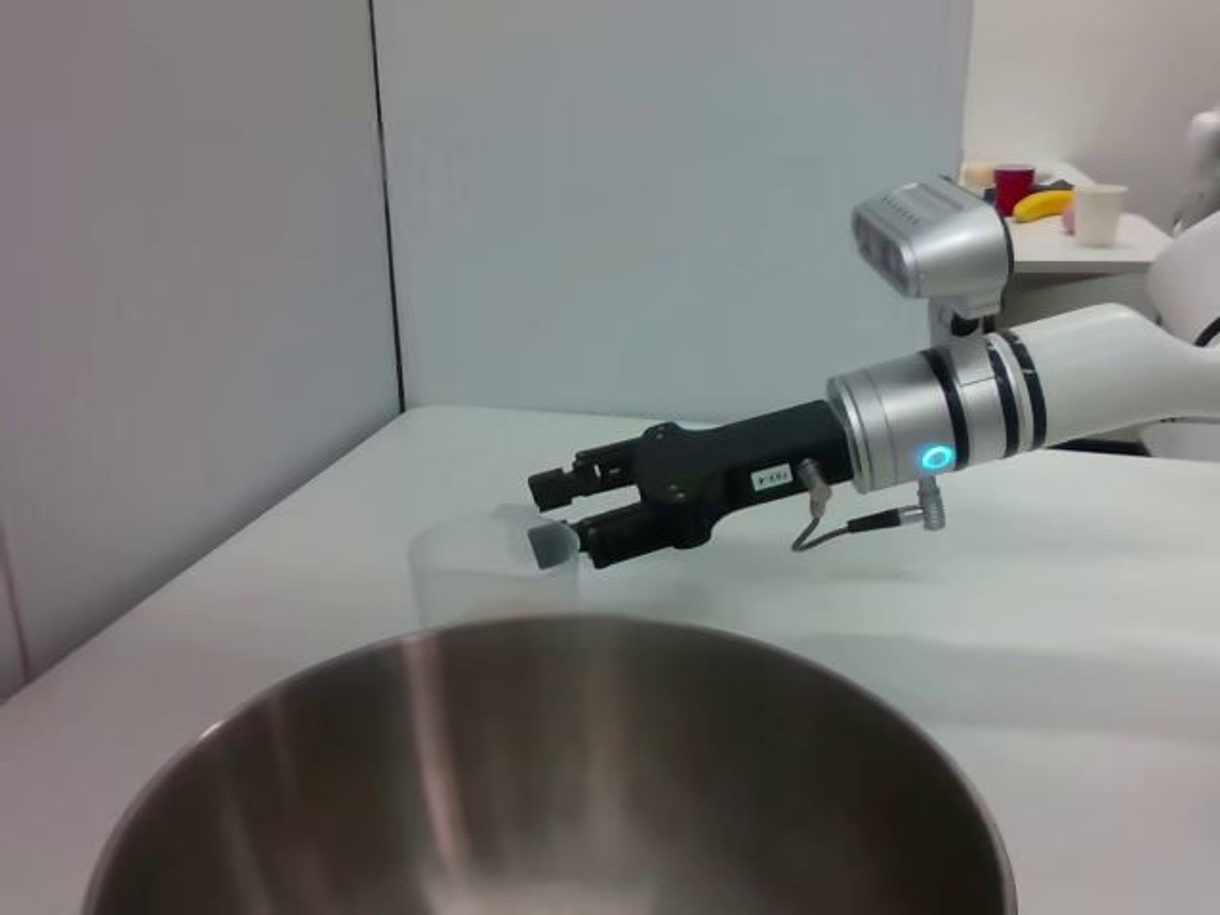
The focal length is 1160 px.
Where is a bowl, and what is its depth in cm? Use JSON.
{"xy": [536, 763], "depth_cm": 38.7}
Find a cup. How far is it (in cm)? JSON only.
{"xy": [1098, 201], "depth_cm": 166.0}
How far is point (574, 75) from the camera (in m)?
0.788
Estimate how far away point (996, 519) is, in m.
0.683
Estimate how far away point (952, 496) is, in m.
0.718
